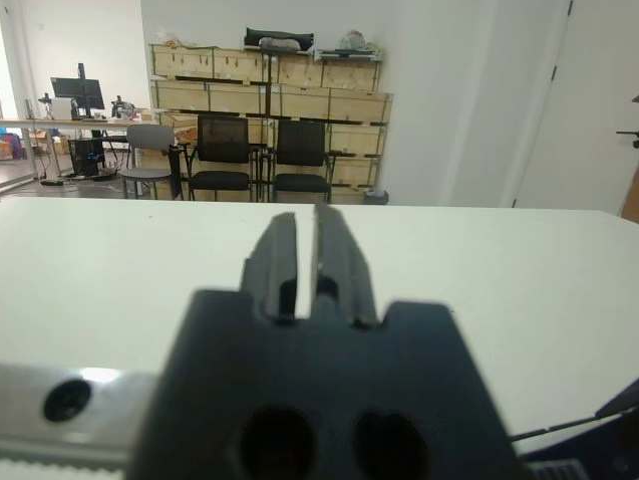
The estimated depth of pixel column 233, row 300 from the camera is 0.06m.
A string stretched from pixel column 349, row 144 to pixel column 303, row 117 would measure 0.51m.
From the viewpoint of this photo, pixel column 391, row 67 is 2.68m away.
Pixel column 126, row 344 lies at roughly 0.25m from the camera.
